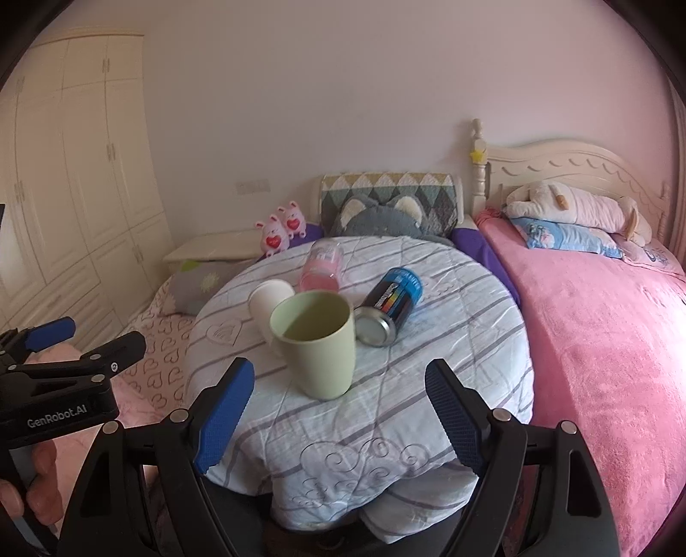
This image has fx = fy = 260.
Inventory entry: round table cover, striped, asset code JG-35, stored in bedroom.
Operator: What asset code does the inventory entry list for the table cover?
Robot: The asset code listed is JG-35.
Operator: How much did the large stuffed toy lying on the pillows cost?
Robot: Can't tell from the photo.
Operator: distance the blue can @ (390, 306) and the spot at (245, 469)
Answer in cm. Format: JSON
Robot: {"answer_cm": 30.8}
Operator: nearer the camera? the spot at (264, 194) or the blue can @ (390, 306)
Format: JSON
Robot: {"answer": "blue can @ (390, 306)"}
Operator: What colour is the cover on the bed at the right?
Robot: The bed cover on the right is pink.
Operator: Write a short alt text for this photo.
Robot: A gripper reaches toward a cloth-covered round table holding cups and a can in a bedroom.
